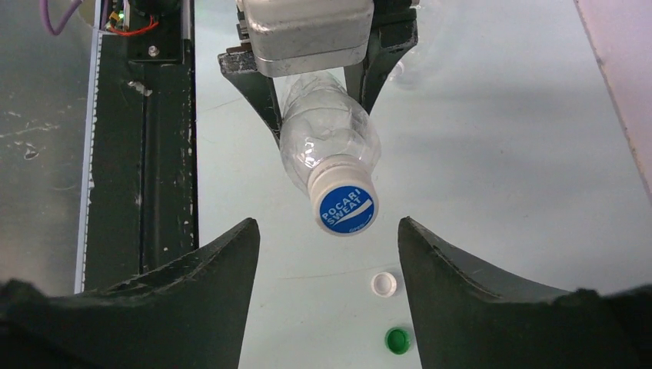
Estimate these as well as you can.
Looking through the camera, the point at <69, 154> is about 41 cm away.
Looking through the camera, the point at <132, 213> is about 40 cm away.
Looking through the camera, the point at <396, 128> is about 50 cm away.
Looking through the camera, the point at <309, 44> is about 11 cm away.
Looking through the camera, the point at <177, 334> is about 7 cm away.
